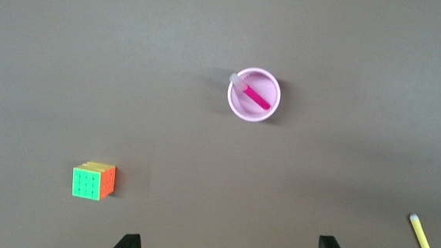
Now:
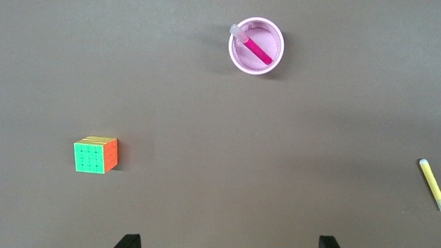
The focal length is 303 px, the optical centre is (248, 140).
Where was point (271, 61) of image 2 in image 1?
[269, 106]
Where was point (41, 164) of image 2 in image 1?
[40, 184]
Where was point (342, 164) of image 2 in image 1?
[333, 212]
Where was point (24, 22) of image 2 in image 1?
[43, 51]
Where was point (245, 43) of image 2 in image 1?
[244, 90]
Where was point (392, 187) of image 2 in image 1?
[381, 240]
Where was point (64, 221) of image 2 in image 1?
[55, 242]
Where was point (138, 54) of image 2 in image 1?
[144, 89]
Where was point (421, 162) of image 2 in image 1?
[412, 217]
